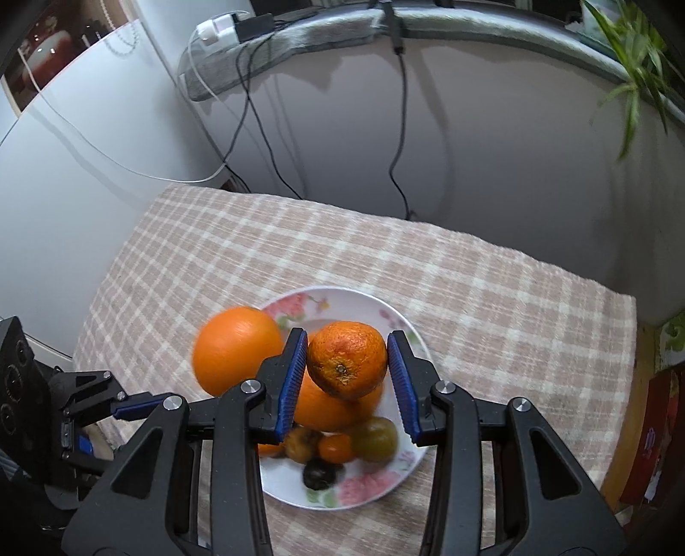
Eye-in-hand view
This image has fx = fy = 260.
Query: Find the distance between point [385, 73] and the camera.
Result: about 25.7 cm
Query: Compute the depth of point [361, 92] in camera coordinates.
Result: about 29.8 cm
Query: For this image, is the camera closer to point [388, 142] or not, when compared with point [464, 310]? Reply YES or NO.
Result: NO
